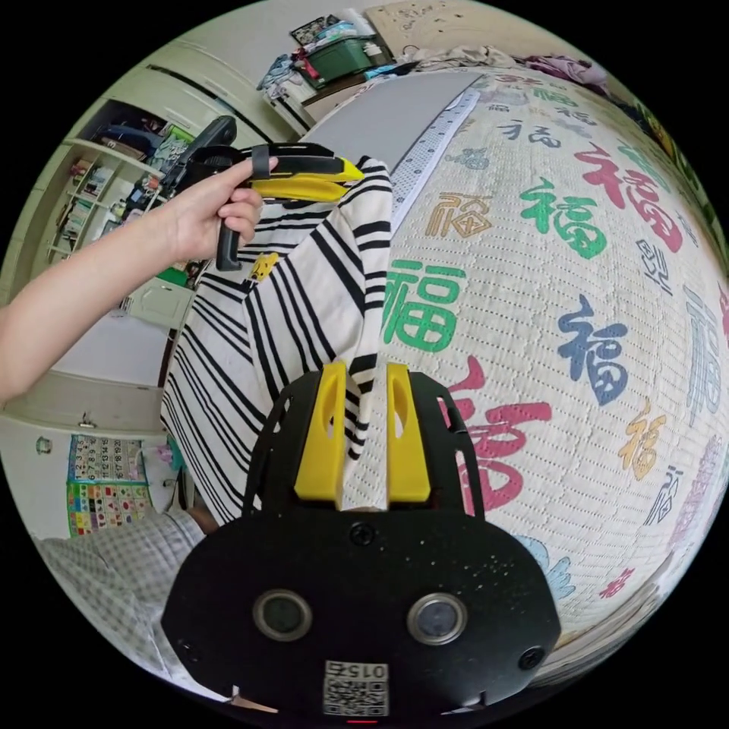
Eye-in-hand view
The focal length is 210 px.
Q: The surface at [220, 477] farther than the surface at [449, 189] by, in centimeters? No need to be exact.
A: Roughly 9 centimetres.
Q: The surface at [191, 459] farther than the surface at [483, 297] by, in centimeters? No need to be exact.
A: Roughly 17 centimetres.
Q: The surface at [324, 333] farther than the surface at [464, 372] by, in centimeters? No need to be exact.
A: Roughly 6 centimetres.
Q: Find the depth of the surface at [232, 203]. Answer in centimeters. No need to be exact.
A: Roughly 16 centimetres.
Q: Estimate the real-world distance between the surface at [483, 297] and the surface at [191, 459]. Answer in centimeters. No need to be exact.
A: Roughly 54 centimetres.
